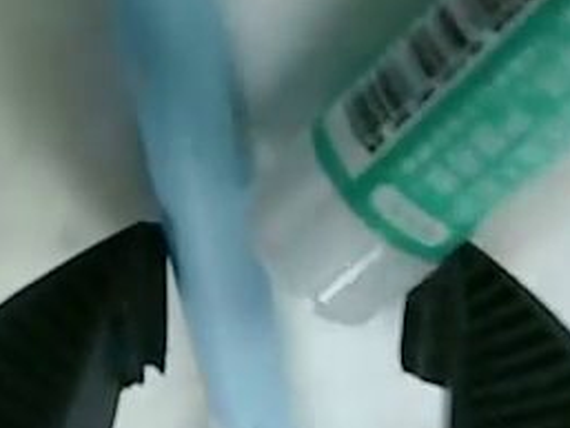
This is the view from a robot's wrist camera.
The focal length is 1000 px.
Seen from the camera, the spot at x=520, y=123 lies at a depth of 108 millimetres.
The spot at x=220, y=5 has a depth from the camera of 117 millimetres.
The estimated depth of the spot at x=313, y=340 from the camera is 144 millimetres.
